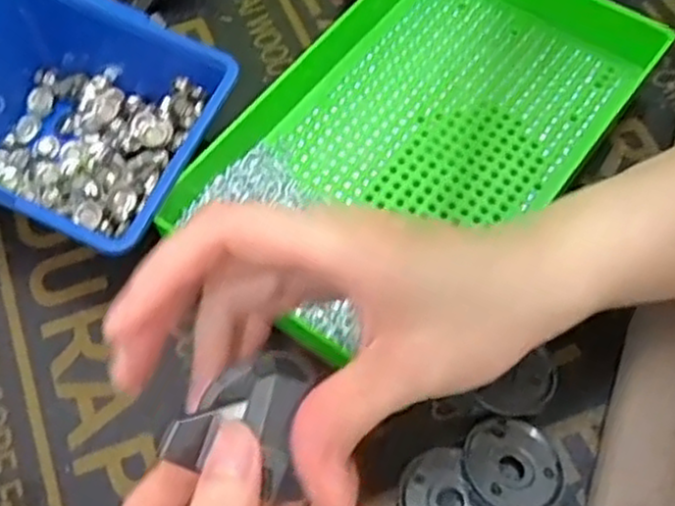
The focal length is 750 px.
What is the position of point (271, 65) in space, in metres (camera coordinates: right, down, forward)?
(-0.039, -0.109, 0.438)

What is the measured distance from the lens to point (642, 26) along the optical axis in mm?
401

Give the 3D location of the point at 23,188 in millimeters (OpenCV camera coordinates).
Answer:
(-166, -34, 389)

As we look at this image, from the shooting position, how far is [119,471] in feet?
1.07

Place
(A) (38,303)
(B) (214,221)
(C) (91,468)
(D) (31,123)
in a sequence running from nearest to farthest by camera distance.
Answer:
(B) (214,221), (C) (91,468), (A) (38,303), (D) (31,123)

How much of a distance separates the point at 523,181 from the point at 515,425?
123mm

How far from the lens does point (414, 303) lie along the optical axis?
218 millimetres

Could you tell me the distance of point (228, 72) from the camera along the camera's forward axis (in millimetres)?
376

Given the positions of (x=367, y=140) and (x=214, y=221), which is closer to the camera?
(x=214, y=221)

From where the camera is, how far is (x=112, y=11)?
378 mm

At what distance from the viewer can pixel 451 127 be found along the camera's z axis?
0.40 meters

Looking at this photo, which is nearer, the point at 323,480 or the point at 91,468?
the point at 323,480

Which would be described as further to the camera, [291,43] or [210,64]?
[291,43]

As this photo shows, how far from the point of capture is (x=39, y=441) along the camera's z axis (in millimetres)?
332

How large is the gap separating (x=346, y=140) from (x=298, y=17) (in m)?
0.11

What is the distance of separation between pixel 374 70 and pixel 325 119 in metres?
0.04

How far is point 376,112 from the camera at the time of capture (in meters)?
0.41

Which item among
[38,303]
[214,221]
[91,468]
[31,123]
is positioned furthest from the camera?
[31,123]

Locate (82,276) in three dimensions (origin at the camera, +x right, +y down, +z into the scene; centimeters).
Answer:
(-12.9, 1.2, 37.3)

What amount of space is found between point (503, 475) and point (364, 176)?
158 mm

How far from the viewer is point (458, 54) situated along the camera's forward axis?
42.6 cm

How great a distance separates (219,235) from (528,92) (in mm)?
260

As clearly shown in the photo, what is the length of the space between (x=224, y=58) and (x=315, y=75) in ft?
0.19
